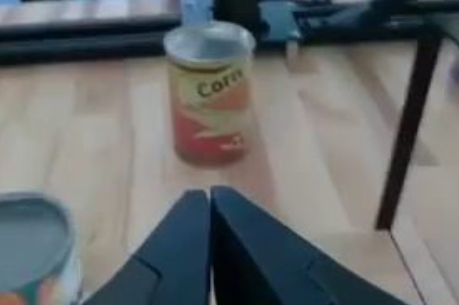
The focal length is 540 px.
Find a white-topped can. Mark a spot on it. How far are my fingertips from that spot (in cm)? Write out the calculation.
Where the fingertips would meet: pixel (205, 211), depth ≈ 11.0 cm
White-topped can: pixel (211, 97), depth ≈ 39.7 cm
Ahead = object depth - fingertip depth = 39.7 - 11.0 = 28.7 cm
Right of the fingertips ≈ 3.1 cm
Down from the fingertips ≈ -3.4 cm
Total distance = sqrt(ahead^2 + right^2 + down^2) = sqrt(28.7^2 + 3.1^2 + (-3.4)^2) = 29.1 cm
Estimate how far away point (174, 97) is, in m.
0.42
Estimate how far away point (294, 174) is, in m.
0.42
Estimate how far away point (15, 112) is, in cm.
52.8
